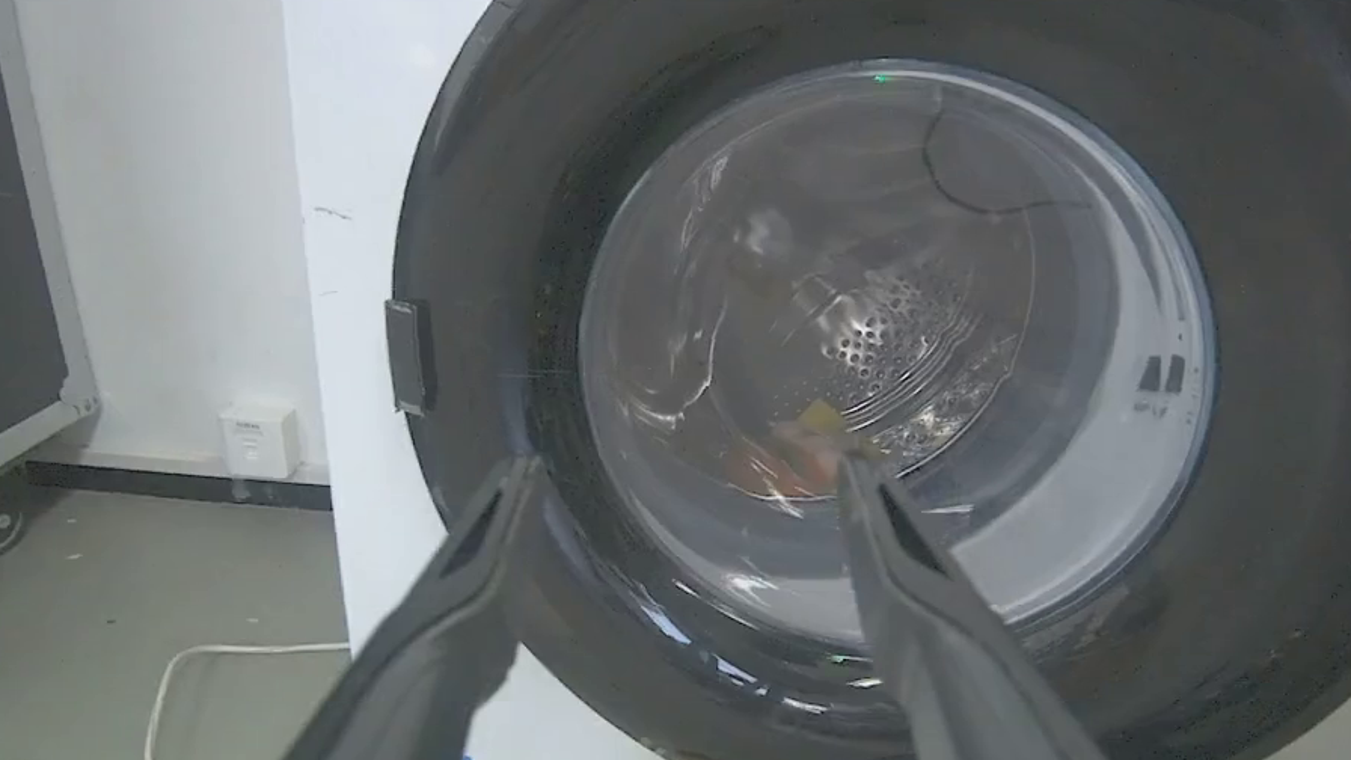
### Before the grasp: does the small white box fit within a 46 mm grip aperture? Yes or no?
No.

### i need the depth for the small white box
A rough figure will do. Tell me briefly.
About 1060 mm.

